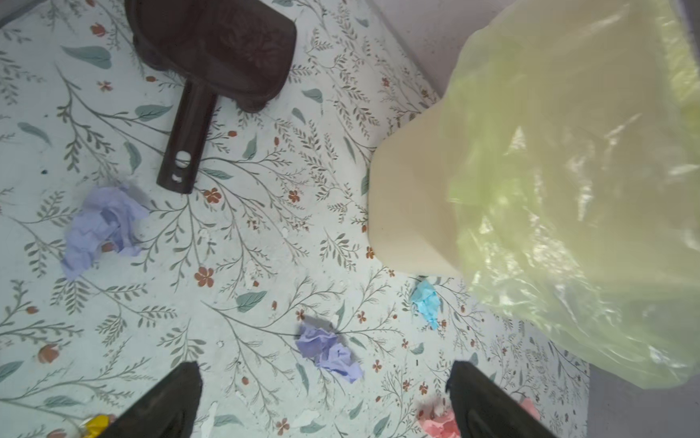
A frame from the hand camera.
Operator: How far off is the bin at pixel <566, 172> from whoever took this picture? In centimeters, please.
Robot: Maybe 17.2 cm.
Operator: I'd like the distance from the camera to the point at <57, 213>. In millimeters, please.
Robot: Roughly 192 mm from the viewpoint.
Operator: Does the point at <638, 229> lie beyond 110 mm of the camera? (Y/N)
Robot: Y
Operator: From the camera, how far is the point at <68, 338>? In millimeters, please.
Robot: 186 mm, roughly.
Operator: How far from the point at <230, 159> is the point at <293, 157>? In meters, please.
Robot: 0.073 m
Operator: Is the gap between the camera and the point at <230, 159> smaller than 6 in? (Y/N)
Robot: N
